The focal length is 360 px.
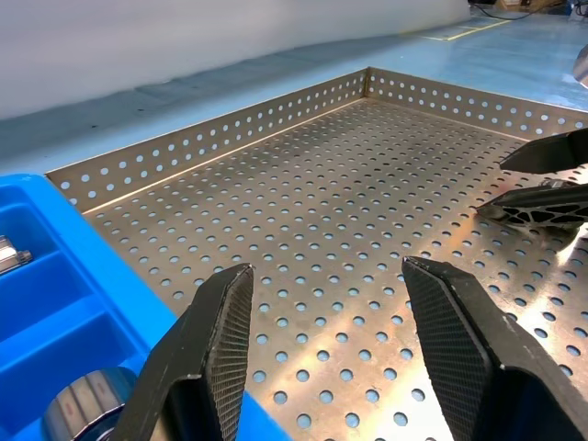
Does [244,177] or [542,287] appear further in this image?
[244,177]

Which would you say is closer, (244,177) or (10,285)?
(10,285)

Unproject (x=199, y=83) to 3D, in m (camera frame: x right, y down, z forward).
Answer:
(-0.147, -0.221, 0.565)

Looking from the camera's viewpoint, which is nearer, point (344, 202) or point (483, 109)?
point (344, 202)

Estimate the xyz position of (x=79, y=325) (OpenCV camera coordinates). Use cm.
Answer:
(-9.0, 4.4, 15.1)

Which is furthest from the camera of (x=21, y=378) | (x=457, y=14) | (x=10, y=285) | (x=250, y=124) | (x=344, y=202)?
(x=457, y=14)

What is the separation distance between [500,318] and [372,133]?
377mm

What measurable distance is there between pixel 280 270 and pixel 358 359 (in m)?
0.080

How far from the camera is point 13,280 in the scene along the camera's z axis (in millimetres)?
178

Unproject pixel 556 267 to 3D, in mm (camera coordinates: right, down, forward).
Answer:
(179, 31, 242)

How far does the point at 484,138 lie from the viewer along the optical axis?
401mm

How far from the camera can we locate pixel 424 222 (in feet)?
0.942

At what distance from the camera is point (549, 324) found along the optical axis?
20.7 cm

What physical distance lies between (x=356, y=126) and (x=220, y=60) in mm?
329

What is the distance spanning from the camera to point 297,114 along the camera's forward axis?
1.426 feet

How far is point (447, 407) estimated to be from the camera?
78 mm

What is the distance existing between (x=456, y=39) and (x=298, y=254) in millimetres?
797

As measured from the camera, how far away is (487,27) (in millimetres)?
917

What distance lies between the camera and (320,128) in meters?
0.437

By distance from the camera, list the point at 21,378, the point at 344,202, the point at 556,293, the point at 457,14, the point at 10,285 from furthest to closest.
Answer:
the point at 457,14
the point at 344,202
the point at 556,293
the point at 10,285
the point at 21,378

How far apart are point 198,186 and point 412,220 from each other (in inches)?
7.45

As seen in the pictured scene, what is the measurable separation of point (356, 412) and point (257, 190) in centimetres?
20.5

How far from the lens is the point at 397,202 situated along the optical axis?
0.309 metres
